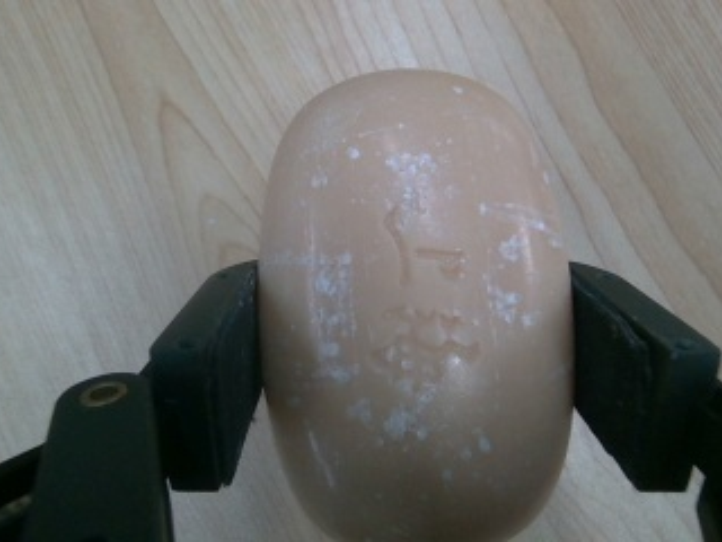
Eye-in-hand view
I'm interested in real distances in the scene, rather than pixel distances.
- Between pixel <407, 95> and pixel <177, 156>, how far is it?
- ~8.7 centimeters.
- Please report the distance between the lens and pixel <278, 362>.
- ~7.6 centimeters.
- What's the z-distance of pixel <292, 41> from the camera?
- ~14.3 centimeters.
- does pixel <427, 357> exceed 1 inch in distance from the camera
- Yes.
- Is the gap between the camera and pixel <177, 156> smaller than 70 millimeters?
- No.
